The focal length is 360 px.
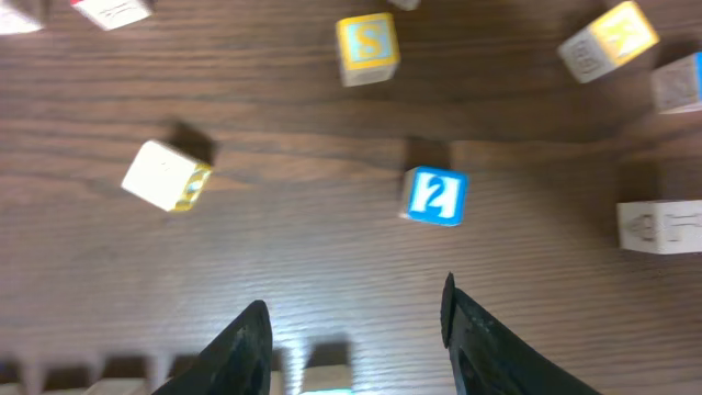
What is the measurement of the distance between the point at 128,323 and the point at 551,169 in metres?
0.290

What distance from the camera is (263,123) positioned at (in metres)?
0.228

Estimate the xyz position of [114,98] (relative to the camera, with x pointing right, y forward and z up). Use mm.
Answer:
(-148, 225, 62)

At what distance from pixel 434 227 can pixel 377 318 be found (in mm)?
69

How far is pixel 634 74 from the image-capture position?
240 mm

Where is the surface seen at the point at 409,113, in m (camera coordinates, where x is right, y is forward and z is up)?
(0.040, 0.232, 0.054)

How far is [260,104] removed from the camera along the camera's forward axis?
228 millimetres

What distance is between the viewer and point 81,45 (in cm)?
22.5

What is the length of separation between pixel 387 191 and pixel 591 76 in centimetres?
15.0

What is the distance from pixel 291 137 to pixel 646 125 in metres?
0.239

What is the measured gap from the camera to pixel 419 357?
228 mm

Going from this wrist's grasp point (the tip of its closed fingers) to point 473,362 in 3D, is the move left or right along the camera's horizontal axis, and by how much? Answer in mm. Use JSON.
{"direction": "right", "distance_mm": 28}

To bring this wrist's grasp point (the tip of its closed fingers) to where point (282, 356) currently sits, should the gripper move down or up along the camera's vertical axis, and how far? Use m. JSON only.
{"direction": "down", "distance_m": 0.067}

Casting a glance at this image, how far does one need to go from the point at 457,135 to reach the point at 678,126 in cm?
15.3

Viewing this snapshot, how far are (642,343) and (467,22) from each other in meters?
0.243

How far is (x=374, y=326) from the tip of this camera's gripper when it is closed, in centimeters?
14.3

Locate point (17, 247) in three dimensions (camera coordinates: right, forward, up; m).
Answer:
(-0.206, 0.219, -0.032)

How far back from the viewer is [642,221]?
216 millimetres

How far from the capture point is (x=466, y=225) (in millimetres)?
232

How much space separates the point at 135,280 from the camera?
22.2cm

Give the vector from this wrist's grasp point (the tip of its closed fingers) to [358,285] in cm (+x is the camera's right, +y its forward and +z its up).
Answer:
(0.7, 13.3, -2.3)

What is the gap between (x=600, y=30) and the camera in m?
0.207
